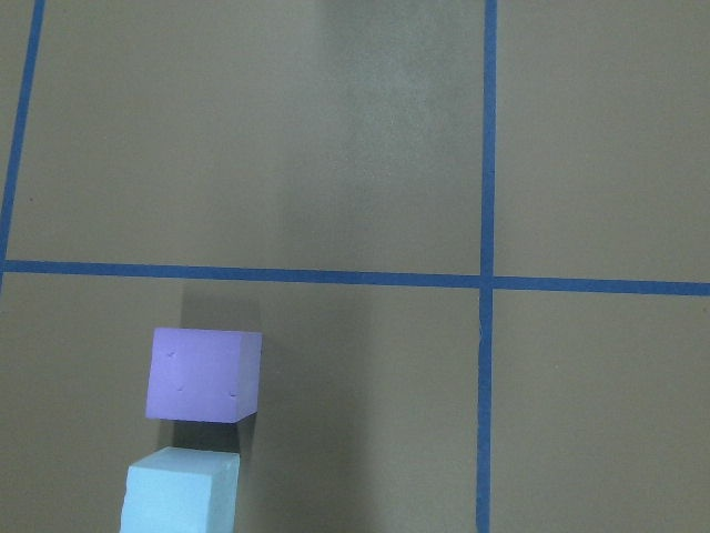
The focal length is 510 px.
[request] In the real world, how wide is the purple block at 203,380? Round it. Answer in a sentence.
[reply] The real width of the purple block at 203,380 is roughly 8 centimeters.
[request] In this picture, how far from the camera is the purple block at 203,380? Round it. Answer in a sentence.
[reply] The camera sees the purple block at 203,380 at a depth of 34 centimeters.
